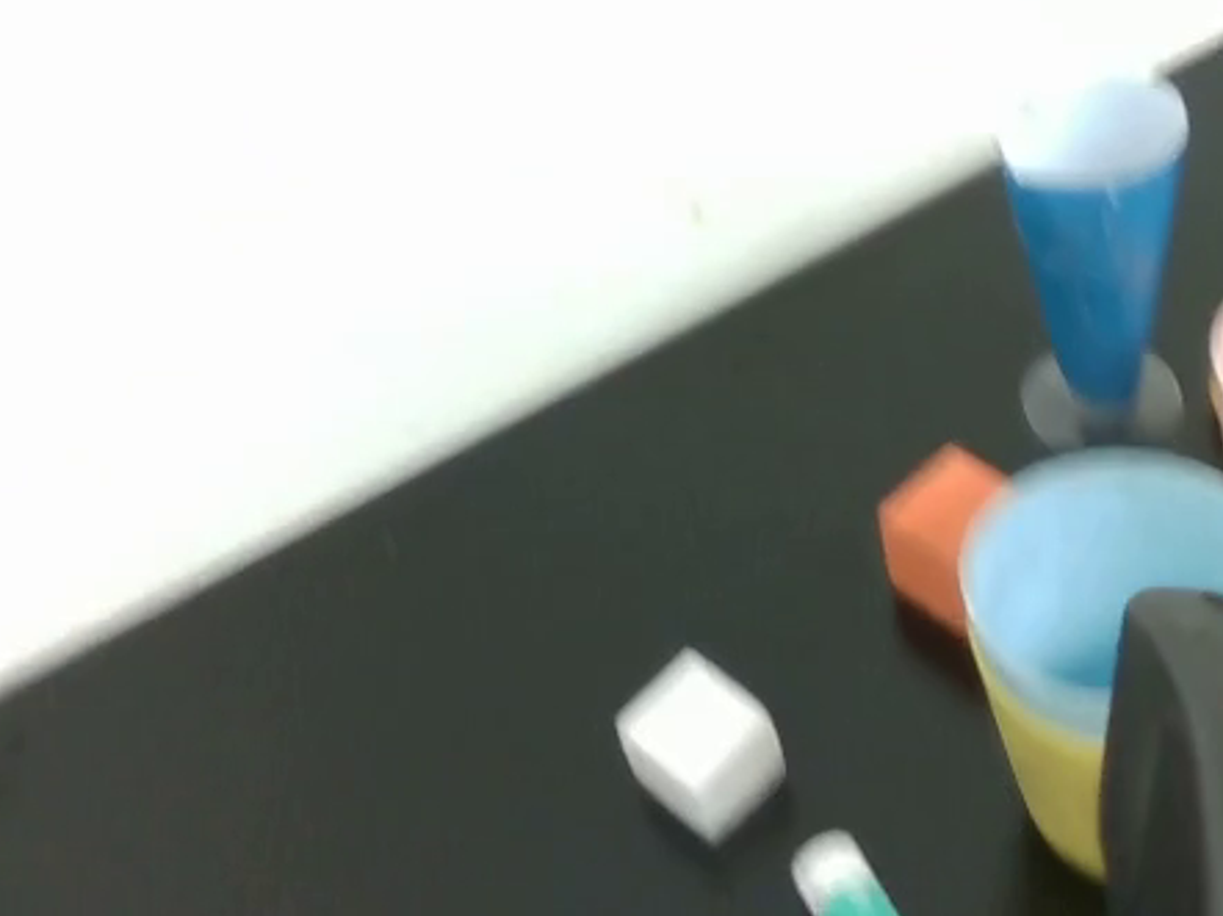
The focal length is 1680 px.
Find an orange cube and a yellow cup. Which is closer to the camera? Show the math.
Orange cube: at (925, 516), depth ≈ 54.8 cm
Yellow cup: at (1055, 765), depth ≈ 43.9 cm
Depths: 43.9 < 54.8
Closer to the camera: yellow cup
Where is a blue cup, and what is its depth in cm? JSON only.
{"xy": [1091, 527], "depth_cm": 46.5}
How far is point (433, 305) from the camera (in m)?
0.649
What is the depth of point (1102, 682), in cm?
47.0
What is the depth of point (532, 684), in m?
0.580
